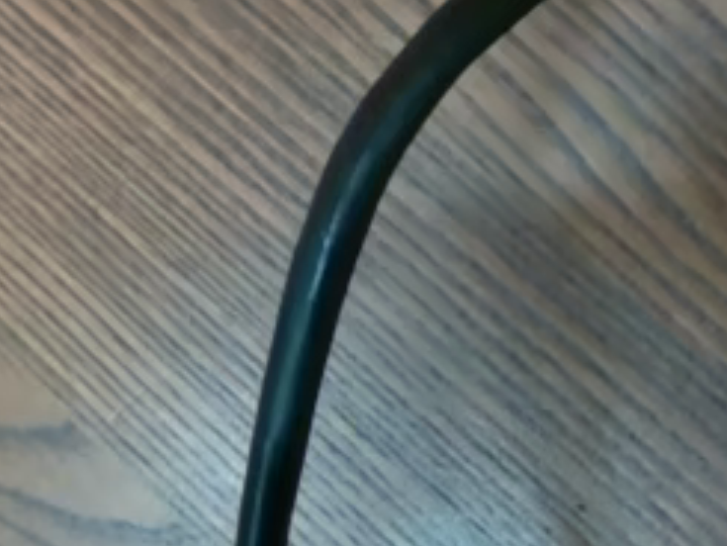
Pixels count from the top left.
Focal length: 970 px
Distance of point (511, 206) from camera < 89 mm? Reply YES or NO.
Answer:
NO
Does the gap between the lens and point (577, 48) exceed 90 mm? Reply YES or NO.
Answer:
YES
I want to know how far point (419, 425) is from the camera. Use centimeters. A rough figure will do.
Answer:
17 cm
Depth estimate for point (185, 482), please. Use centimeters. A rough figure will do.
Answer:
19 cm
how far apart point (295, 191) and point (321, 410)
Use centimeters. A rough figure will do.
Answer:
4 cm
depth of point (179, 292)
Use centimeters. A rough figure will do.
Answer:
18 cm
